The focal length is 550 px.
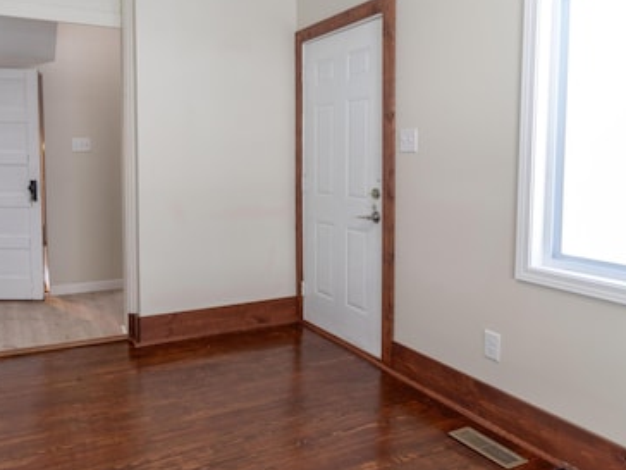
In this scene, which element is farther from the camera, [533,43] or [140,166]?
[140,166]

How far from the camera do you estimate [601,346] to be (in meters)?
2.25

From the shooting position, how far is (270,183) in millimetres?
3989

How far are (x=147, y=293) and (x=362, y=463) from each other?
74.3 inches

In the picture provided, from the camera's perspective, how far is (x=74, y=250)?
15.8ft

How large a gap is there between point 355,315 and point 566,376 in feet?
4.71

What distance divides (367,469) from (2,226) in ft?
12.2

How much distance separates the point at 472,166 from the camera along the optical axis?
8.87 ft

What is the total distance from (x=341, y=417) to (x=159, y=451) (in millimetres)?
874

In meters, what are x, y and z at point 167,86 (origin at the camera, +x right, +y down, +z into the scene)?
(-0.96, -0.98, 3.49)

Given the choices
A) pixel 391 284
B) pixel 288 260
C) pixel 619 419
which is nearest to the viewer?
pixel 619 419

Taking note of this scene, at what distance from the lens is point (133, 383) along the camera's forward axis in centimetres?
293

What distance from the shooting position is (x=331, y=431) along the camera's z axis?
8.26ft

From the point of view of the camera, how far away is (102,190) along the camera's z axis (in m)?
4.88

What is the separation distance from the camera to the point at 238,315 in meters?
3.93

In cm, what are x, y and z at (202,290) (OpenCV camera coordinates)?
(-79, 38, 378)

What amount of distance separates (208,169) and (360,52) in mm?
1247

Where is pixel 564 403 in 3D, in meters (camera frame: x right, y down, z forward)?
(0.99, 0.67, 2.38)

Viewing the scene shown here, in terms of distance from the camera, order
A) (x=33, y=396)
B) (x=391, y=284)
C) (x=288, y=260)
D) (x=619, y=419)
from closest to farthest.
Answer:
1. (x=619, y=419)
2. (x=33, y=396)
3. (x=391, y=284)
4. (x=288, y=260)

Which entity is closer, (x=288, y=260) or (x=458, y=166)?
(x=458, y=166)

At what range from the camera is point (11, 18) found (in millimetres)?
3174

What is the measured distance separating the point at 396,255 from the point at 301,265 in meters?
1.08
